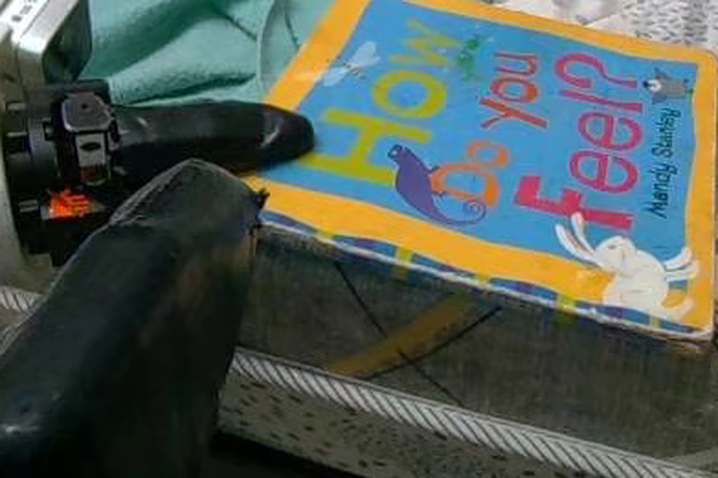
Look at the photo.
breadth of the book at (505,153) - 18.0 centimetres.
